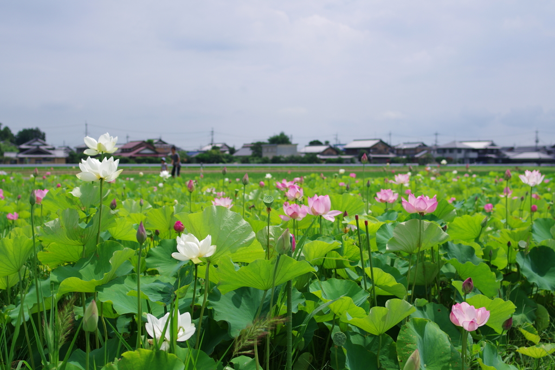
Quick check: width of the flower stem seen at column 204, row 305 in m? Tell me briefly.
Just about 0.01 meters.
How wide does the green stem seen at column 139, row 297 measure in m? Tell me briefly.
Best guess: 0.01 meters.
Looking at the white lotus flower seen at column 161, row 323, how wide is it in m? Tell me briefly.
0.20 meters
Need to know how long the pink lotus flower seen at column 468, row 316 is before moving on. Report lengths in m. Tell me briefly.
0.17 meters, roughly.
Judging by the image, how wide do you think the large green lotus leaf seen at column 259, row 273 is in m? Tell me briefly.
About 0.44 meters, judging by the image.
